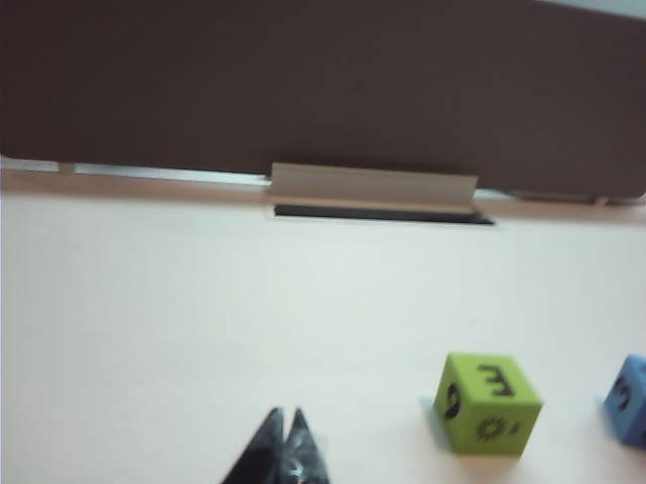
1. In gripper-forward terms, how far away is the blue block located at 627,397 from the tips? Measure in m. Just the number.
0.194
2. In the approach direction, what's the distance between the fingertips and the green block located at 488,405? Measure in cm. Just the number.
15.5
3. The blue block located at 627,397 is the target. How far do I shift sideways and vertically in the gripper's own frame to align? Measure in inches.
9.4 right; 7.9 down
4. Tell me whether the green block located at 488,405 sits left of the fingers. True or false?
false
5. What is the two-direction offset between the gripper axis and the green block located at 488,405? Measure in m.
0.113 right; 0.167 down
